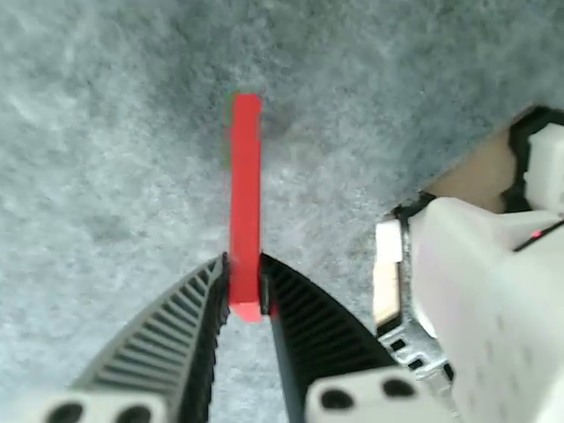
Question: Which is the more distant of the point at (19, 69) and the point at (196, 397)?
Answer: The point at (19, 69).

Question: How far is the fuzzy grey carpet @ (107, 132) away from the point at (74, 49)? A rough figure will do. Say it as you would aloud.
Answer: Three centimetres.

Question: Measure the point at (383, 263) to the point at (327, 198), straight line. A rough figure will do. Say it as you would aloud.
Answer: Four centimetres.

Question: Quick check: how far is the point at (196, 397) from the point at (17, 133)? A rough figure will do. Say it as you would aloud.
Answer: Thirteen centimetres.

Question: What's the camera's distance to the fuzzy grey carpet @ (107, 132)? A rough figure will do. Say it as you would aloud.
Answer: Fifteen centimetres.

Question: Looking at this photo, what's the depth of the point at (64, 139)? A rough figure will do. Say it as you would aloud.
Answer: Fifteen centimetres.

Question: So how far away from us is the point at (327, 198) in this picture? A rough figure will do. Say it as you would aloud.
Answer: Seventeen centimetres.

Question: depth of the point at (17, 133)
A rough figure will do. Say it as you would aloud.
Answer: Fifteen centimetres.

